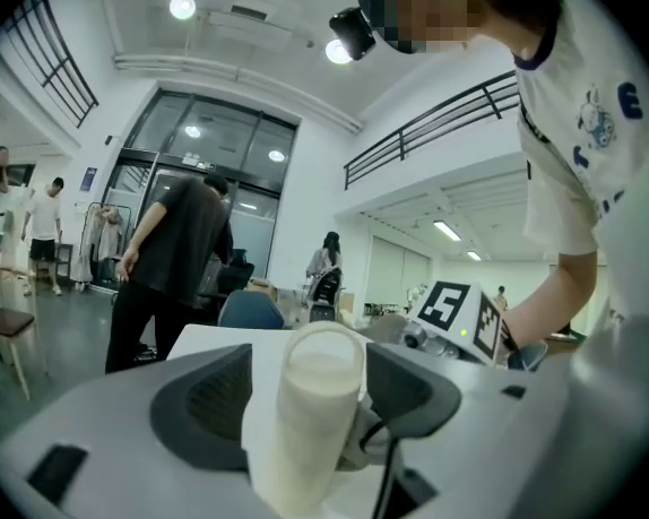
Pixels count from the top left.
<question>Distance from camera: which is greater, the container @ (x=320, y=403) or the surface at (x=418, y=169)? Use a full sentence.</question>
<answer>Seen from the camera, of the container @ (x=320, y=403) and the surface at (x=418, y=169) the further one is the surface at (x=418, y=169).</answer>
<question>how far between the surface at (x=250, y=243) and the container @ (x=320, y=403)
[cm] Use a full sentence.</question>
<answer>In the real scene, the surface at (x=250, y=243) and the container @ (x=320, y=403) are separated by 339.6 centimetres, point to point.</answer>
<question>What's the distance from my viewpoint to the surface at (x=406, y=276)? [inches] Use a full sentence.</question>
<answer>From the viewpoint of this photo, the surface at (x=406, y=276) is 199.7 inches away.</answer>
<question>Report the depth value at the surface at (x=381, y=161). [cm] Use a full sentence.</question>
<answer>The surface at (x=381, y=161) is at a depth of 302.5 centimetres.</answer>
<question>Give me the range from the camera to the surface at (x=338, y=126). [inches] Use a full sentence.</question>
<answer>In camera coordinates, the surface at (x=338, y=126) has a depth of 148.6 inches.</answer>
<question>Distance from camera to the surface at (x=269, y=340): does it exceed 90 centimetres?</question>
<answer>No.</answer>
